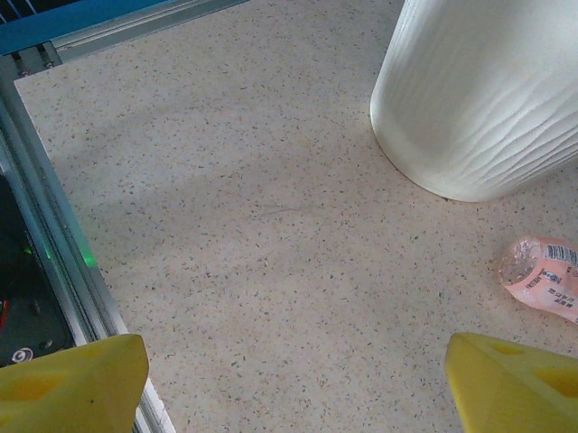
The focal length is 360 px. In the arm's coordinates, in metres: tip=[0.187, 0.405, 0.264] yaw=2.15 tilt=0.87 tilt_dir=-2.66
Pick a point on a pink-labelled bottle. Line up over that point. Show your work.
Pink-labelled bottle: pixel (538, 266)
Where the gripper would land: (263, 365)
Error right in the image ≈ 0.244 m
Error up in the image ≈ 0.081 m
Image right, in the arm's axes = (cos(yaw), sin(yaw)) = (cos(2.15), sin(2.15)) = (-0.547, 0.837)
Image up, in the arm's axes = (-sin(yaw), cos(yaw)) = (-0.837, -0.547)
Move = error right · image right + error up · image up = 0.244 · (-0.547, 0.837) + 0.081 · (-0.837, -0.547) = (-0.201, 0.160) m
New position = tip + move = (0.187, 0.405) + (-0.201, 0.160) = (-0.014, 0.565) m
Length of the move = √((-0.201)² + 0.160²) = 0.257 m
Lined up before the move (within 0.02 m)? 0.257 ≥ 0.02, so no
